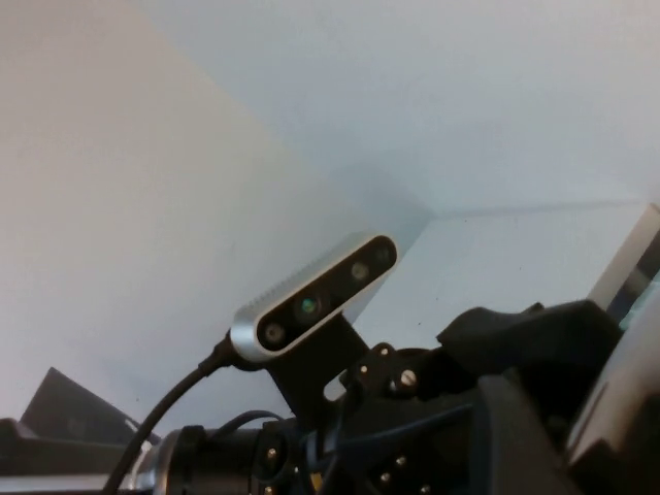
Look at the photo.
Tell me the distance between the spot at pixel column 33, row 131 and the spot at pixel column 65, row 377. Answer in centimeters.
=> 41.9
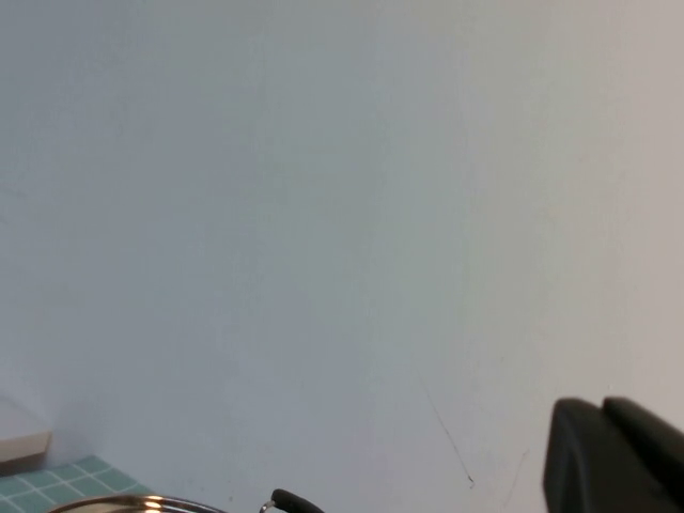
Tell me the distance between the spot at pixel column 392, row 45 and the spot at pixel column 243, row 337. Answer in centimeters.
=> 36.1
